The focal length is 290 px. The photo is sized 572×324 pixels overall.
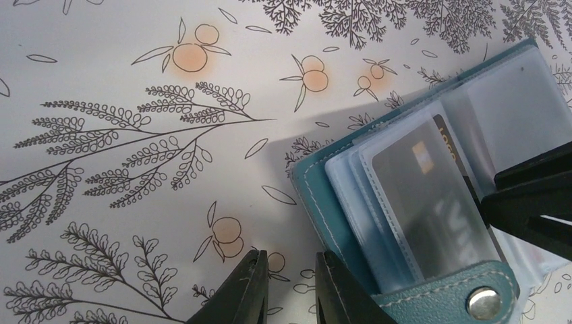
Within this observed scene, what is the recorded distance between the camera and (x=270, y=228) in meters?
0.10

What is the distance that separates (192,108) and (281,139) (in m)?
0.03

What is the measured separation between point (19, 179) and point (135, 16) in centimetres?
6.1

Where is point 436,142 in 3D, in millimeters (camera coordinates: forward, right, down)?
(114, 58, -7)

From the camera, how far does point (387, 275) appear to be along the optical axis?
0.09m

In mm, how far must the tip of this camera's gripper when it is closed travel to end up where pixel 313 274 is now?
14

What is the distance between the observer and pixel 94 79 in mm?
90

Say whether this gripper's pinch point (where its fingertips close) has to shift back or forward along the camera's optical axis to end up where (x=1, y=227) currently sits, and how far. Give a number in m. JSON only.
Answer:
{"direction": "back", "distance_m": 0.017}

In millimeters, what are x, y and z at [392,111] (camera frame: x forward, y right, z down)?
(125, 45, -21)

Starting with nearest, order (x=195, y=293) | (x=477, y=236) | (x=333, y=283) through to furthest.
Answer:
(x=333, y=283) → (x=195, y=293) → (x=477, y=236)

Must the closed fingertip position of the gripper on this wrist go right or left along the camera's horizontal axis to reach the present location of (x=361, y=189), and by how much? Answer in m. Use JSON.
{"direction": "right", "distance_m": 0.022}

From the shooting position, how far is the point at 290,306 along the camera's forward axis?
0.10 m

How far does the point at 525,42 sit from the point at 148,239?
205 mm

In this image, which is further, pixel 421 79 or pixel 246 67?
pixel 421 79

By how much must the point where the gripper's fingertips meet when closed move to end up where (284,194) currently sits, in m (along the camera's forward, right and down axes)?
(0.010, -0.003, -0.022)

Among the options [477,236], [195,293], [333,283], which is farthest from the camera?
[477,236]

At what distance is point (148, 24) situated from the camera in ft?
0.32

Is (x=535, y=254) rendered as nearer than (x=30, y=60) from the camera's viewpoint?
No

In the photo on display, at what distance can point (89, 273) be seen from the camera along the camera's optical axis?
0.08m

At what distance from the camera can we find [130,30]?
0.10 metres

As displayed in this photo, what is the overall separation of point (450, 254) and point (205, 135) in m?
0.10

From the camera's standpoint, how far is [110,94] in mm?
91

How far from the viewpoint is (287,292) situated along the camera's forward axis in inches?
3.97

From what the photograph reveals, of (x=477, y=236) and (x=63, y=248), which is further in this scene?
(x=477, y=236)

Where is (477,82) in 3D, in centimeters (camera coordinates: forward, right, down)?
(13.1, 8.7, -3.6)

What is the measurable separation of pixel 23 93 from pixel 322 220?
97mm

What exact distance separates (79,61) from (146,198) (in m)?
0.05
